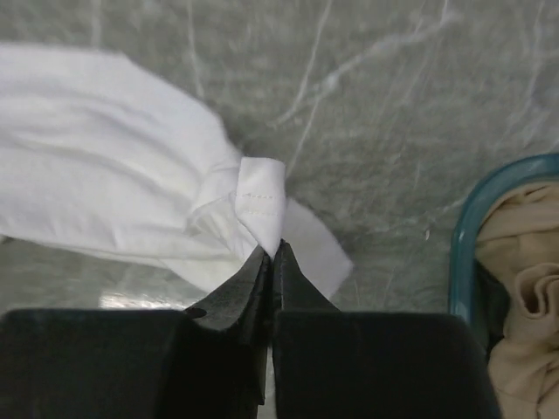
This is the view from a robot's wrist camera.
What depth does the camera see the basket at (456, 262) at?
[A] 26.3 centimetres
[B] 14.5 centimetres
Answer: [A]
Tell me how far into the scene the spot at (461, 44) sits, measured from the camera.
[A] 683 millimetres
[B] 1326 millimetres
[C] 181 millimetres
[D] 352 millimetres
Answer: [D]
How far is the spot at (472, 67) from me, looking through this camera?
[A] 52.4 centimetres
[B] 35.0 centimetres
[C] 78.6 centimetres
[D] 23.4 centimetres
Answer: [B]
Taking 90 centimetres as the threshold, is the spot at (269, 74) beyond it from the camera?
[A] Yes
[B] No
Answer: [B]
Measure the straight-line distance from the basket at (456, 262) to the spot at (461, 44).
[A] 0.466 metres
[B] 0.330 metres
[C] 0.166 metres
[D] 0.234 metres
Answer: [D]
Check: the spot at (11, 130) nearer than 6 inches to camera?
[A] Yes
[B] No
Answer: [B]
